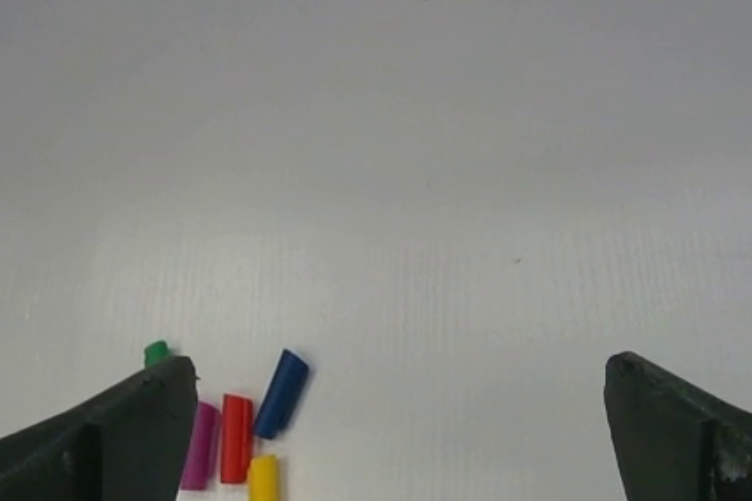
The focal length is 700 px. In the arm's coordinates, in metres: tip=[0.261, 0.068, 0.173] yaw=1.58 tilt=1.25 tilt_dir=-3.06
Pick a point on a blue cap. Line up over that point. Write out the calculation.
Blue cap: pixel (292, 373)
Going straight down, the gripper lands at: (481, 456)
Offset right in the picture ≈ -0.085 m
Offset up in the picture ≈ 0.039 m
Picture right, in the arm's axes = (cos(yaw), sin(yaw)) = (cos(1.58), sin(1.58)) = (-0.009, 1.000)
Picture up, in the arm's axes = (-sin(yaw), cos(yaw)) = (-1.000, -0.009)
Move = offset right × picture right + offset up × picture up = -0.085 × (-0.009, 1.000) + 0.039 × (-1.000, -0.009) = (-0.038, -0.085) m
New position = tip + move = (0.261, 0.068) + (-0.038, -0.085) = (0.223, -0.017) m
Distance to move = √((-0.038)² + (-0.085)²) = 0.093 m
Lined up before the move (within 0.02 m)? 0.093 ≥ 0.02, so no
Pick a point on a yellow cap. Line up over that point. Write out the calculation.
Yellow cap: pixel (263, 493)
Going straight down, the gripper lands at: (481, 456)
Offset right in the picture ≈ -0.095 m
Offset up in the picture ≈ -0.014 m
Picture right, in the arm's axes = (cos(yaw), sin(yaw)) = (cos(1.58), sin(1.58)) = (-0.009, 1.000)
Picture up, in the arm's axes = (-sin(yaw), cos(yaw)) = (-1.000, -0.009)
Move = offset right × picture right + offset up × picture up = -0.095 × (-0.009, 1.000) + (-0.014) × (-1.000, -0.009) = (0.015, -0.095) m
New position = tip + move = (0.261, 0.068) + (0.015, -0.095) = (0.276, -0.027) m
Distance to move = √(0.015² + (-0.095)²) = 0.096 m
Lined up before the move (within 0.02 m)? 0.096 ≥ 0.02, so no
